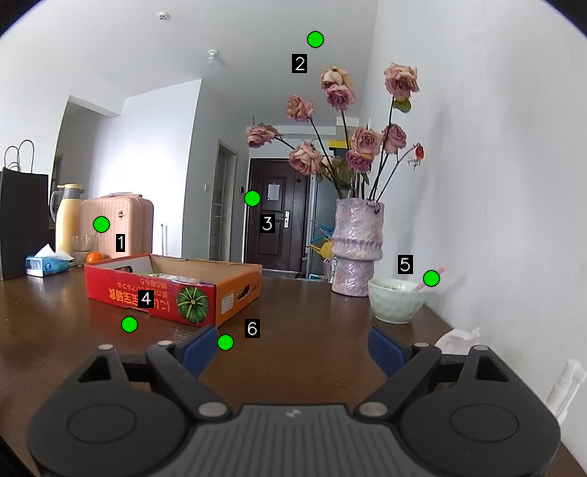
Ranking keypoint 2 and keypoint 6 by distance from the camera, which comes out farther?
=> Keypoint 2
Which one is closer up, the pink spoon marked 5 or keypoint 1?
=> The pink spoon marked 5
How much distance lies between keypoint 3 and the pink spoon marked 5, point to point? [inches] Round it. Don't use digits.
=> One hundred ninety-five inches
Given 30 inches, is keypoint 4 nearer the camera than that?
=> Yes
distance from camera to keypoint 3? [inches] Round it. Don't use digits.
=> Two hundred inches
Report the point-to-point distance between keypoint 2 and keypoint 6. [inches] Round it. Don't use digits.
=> One hundred seven inches
